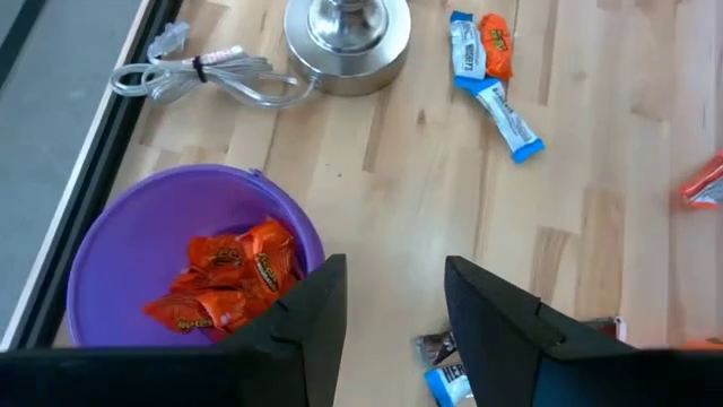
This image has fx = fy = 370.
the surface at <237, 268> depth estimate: 30.4 cm.
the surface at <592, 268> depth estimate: 34.3 cm.
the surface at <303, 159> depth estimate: 35.7 cm.
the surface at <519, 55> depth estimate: 39.0 cm.
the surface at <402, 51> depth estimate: 35.2 cm.
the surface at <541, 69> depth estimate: 38.8 cm.
